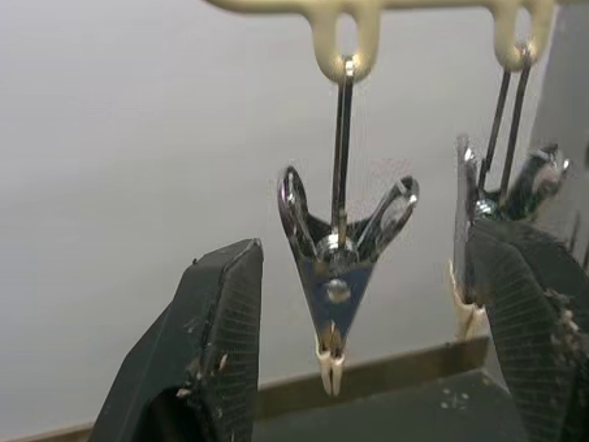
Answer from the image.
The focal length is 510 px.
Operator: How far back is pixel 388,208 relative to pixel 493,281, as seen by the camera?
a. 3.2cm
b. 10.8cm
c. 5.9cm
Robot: a. 3.2cm
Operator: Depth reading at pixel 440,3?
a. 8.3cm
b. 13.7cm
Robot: b. 13.7cm
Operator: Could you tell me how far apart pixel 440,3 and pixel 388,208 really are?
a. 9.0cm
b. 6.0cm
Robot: b. 6.0cm
